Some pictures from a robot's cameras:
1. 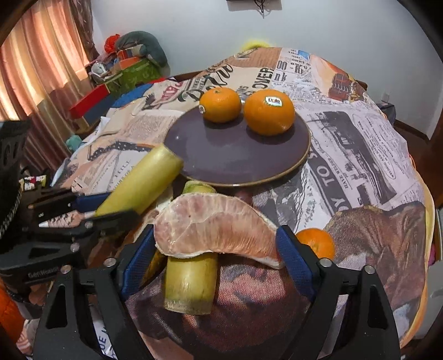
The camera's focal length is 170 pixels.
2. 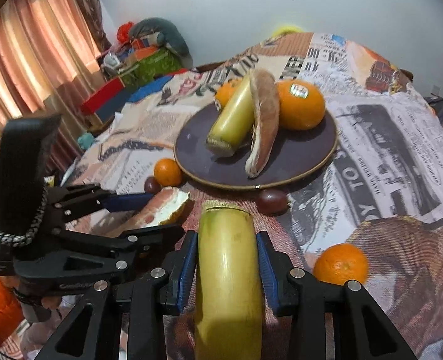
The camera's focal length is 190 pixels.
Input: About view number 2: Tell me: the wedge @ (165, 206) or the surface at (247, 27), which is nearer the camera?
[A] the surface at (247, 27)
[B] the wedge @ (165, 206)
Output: [B]
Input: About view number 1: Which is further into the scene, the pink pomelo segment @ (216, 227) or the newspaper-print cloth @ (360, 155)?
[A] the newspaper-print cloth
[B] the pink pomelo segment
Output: [A]
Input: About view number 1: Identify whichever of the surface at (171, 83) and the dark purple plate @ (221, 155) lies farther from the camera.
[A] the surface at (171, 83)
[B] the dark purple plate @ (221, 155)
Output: [A]
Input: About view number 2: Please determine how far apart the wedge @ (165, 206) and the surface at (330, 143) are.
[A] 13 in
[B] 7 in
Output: [B]
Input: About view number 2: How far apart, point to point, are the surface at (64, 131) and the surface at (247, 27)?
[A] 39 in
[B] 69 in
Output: [B]
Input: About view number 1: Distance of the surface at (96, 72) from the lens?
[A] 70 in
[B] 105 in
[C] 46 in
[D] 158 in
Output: [C]
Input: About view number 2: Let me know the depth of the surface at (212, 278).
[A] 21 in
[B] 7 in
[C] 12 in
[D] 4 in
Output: [D]
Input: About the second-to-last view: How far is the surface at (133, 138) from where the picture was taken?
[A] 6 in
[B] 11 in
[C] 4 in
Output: [B]
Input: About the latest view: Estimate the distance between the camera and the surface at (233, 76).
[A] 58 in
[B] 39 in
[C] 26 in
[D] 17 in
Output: [D]
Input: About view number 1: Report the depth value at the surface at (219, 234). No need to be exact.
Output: 4 in
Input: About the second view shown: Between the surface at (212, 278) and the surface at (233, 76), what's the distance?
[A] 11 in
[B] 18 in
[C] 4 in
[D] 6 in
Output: [B]
